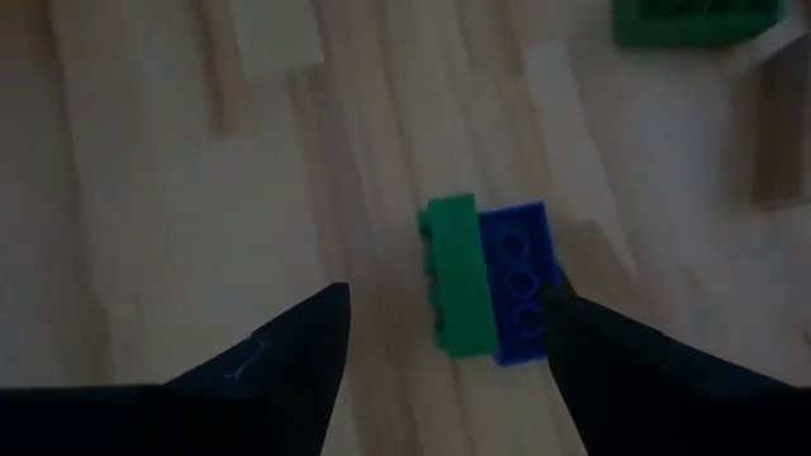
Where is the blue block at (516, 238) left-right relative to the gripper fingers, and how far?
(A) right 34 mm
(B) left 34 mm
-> A
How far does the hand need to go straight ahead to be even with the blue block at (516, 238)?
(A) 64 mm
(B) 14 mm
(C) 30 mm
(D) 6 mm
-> A
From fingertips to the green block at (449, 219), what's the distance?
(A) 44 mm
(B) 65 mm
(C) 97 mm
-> B
